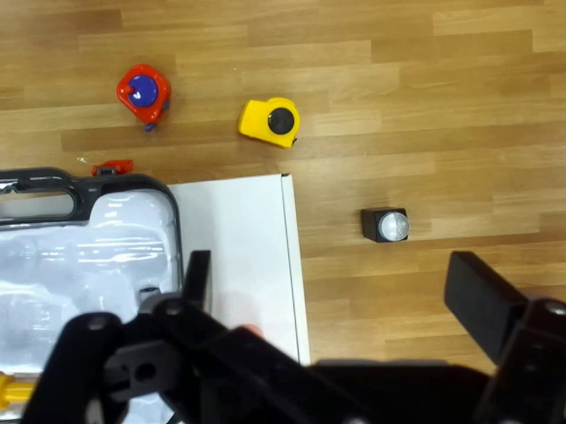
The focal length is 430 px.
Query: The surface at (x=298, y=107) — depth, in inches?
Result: 20.0
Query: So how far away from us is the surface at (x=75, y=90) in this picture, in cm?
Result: 48.8
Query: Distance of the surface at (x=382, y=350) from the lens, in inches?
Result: 21.2
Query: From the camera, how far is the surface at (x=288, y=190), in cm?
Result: 41.0
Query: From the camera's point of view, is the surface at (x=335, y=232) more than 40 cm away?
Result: yes
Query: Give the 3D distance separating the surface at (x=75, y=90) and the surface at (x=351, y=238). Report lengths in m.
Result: 0.368
